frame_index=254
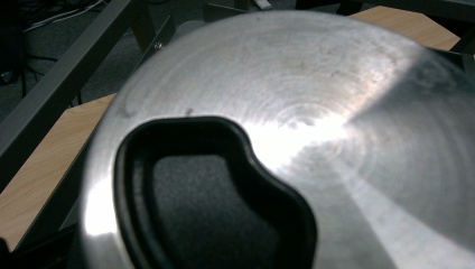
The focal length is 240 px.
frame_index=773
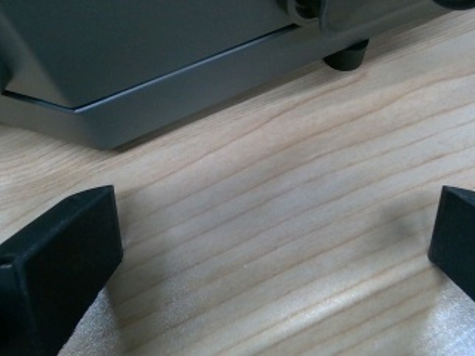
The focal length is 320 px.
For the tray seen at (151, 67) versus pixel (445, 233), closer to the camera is pixel (445, 233).
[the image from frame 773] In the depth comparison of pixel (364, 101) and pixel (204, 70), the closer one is pixel (204, 70).
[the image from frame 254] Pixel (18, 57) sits 1.4 m from the camera.
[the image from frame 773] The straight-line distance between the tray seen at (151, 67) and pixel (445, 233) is 0.1 m.
